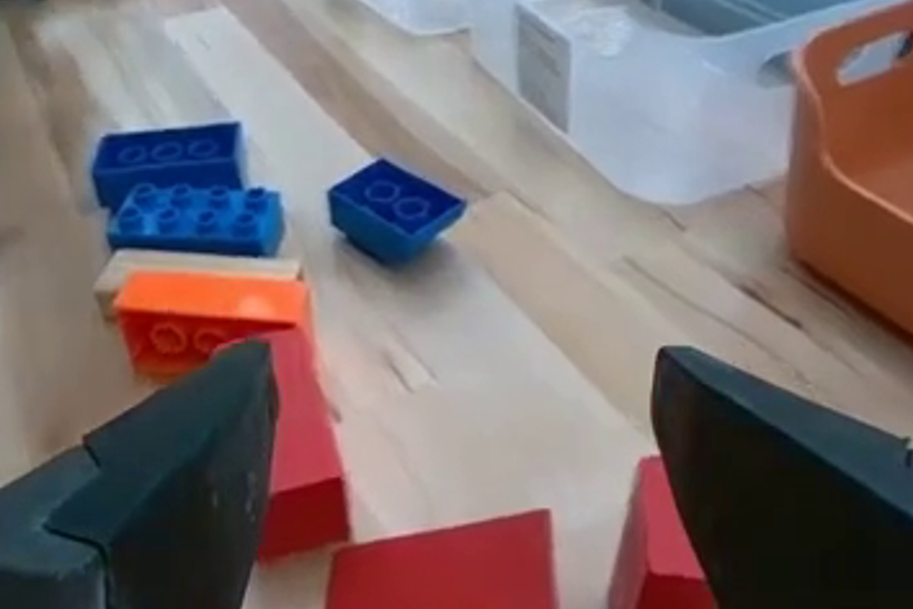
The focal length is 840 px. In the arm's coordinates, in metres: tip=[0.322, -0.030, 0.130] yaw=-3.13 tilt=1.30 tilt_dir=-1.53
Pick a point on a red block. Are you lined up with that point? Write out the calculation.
Red block: at (460, 579)
Where the gripper would land, going straight down: below the image
Error right in the image ≈ -0.003 m
Error up in the image ≈ 0.047 m
Image right, in the arm's axes = (cos(yaw), sin(yaw)) = (cos(-3.13), sin(-3.13)) = (-1.000, -0.012)
Image up, in the arm's axes = (-sin(yaw), cos(yaw)) = (0.012, -1.000)
Move = error right × image right + error up × image up = -0.003 × (-1.000, -0.012) + 0.047 × (0.012, -1.000) = (0.004, -0.047) m
New position = tip + move = (0.322, -0.030) + (0.004, -0.047) = (0.326, -0.077) m
Length of the move = √(0.004² + (-0.047)²) = 0.047 m
Lined up (within 0.02 m)? 0.047 ≥ 0.02, so no
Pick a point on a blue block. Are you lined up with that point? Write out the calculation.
Blue block: at (395, 207)
Where the gripper would land, going straight down: below the image
Error right in the image ≈ -0.021 m
Error up in the image ≈ 0.201 m
Image right, in the arm's axes = (cos(yaw), sin(yaw)) = (cos(-3.13), sin(-3.13)) = (-1.000, -0.012)
Image up, in the arm's axes = (-sin(yaw), cos(yaw)) = (0.012, -1.000)
Move = error right × image right + error up × image up = -0.021 × (-1.000, -0.012) + 0.201 × (0.012, -1.000) = (0.023, -0.201) m
New position = tip + move = (0.322, -0.030) + (0.023, -0.201) = (0.345, -0.231) m
Length of the move = √(0.023² + (-0.201)²) = 0.202 m
Lined up (within 0.02 m)? 0.202 ≥ 0.02, so no
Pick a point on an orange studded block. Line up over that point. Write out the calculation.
Orange studded block: at (189, 310)
Where the gripper would land, going straight down: below the image
Error right in the image ≈ -0.088 m
Error up in the image ≈ 0.134 m
Image right, in the arm's axes = (cos(yaw), sin(yaw)) = (cos(-3.13), sin(-3.13)) = (-1.000, -0.012)
Image up, in the arm's axes = (-sin(yaw), cos(yaw)) = (0.012, -1.000)
Move = error right × image right + error up × image up = -0.088 × (-1.000, -0.012) + 0.134 × (0.012, -1.000) = (0.090, -0.133) m
New position = tip + move = (0.322, -0.030) + (0.090, -0.133) = (0.412, -0.163) m
Length of the move = √(0.090² + (-0.133)²) = 0.161 m
Lined up before moving (within 0.02 m)? 0.161 ≥ 0.02, so no
